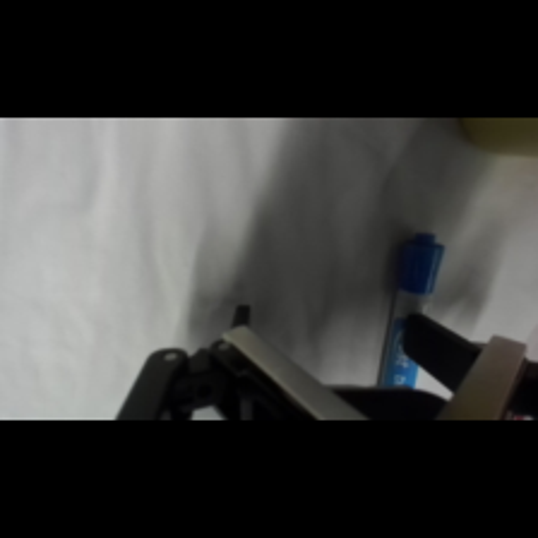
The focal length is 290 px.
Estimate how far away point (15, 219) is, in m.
0.152
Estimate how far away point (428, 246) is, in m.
0.138
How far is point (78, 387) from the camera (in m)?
0.179
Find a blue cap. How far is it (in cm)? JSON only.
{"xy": [421, 255], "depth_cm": 13.9}
